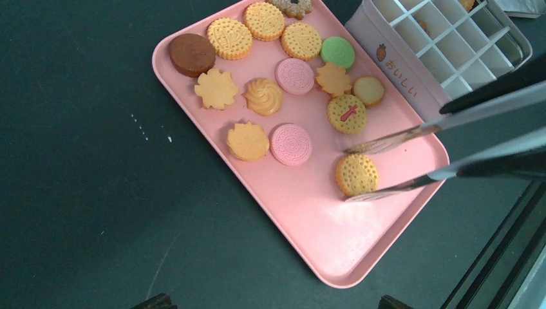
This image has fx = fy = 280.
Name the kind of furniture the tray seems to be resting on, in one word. Table
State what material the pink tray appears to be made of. The pink tray appears to be made of smooth plastic.
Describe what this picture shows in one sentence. A gripper holds a round yellow cookie over a pink tray of assorted cookie-like pieces, with a white divided container beside it on a dark surface.
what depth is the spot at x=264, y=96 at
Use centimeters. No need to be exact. 29
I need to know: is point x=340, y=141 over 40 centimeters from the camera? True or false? false
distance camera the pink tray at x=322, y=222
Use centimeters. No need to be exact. 28
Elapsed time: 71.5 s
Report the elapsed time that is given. The elapsed time is 71.5 s.
